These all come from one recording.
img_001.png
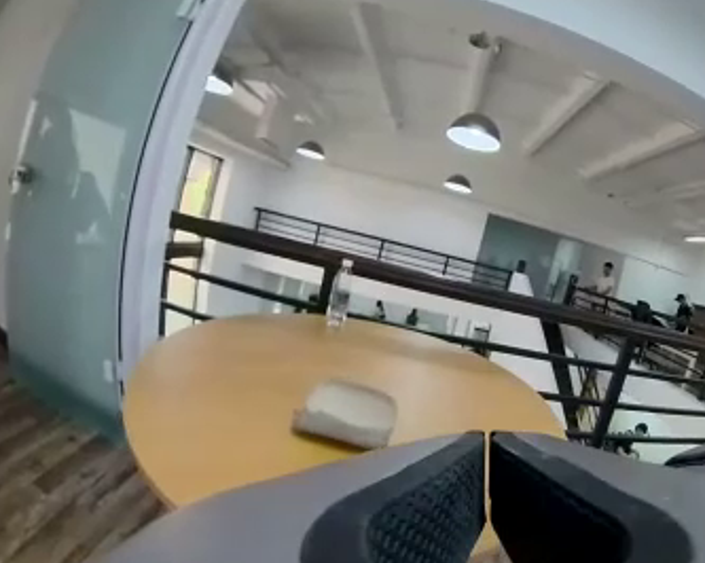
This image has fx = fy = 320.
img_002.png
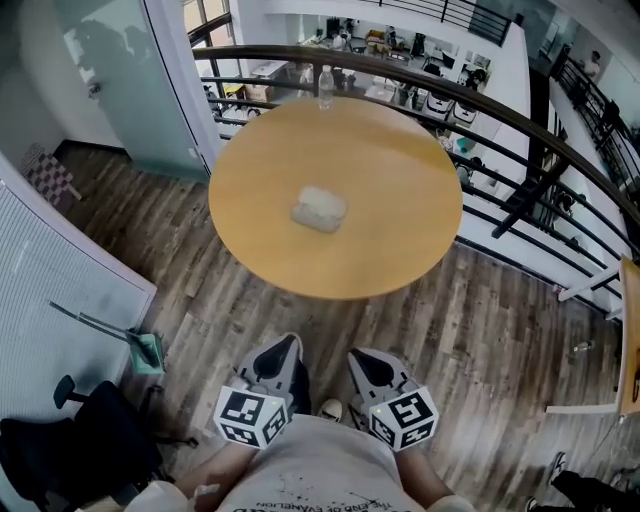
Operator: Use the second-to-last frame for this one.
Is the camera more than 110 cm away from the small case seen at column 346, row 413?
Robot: no
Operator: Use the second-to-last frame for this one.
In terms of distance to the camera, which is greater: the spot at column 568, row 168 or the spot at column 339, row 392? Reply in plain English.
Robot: Probably the spot at column 568, row 168.
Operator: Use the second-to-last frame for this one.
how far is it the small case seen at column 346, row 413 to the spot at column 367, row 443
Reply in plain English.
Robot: Approximately 8.5 cm.
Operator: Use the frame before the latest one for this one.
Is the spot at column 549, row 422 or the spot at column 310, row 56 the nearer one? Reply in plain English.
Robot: The spot at column 549, row 422, it seems.
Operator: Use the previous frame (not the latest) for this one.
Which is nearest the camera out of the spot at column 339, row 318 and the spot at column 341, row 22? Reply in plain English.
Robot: The spot at column 339, row 318 is closer to the camera.
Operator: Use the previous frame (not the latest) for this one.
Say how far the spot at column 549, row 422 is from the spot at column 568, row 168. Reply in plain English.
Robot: Just about 667.2 cm.
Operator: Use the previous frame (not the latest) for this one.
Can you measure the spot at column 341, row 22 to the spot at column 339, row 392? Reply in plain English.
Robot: About 447.4 cm.
